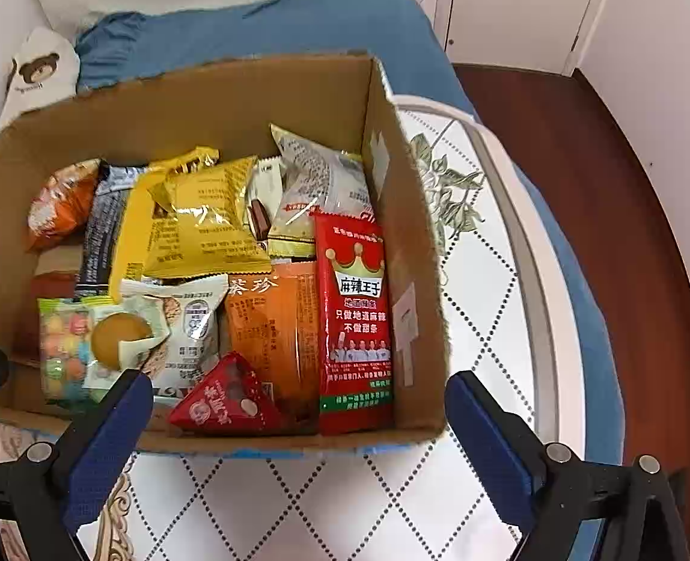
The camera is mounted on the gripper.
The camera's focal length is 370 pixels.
Of the spot at pixel <389, 20> and the spot at pixel <78, 297>, which one is farther from the camera?
the spot at pixel <389, 20>
The spot at pixel <410, 160> is how far from the camera? Round it. Say it as you would aloud.
nineteen centimetres
I'd like to know the distance between the spot at pixel <389, 20> and the spot at pixel <65, 383>. Round it. Say it as you would aloud.
one hundred twenty-two centimetres
The spot at pixel <418, 272> or the spot at pixel <248, 10>, which one's closer?
the spot at pixel <418, 272>
How much more remote from the camera is the spot at pixel <578, 36> than the spot at pixel <65, 383>? Round it. Say it as you would aloud.
one hundred thirteen centimetres
I'd like to know the distance between the spot at pixel <248, 10> and the spot at pixel <78, 297>. Round it. Say it as you would aloud.
one hundred twenty-five centimetres
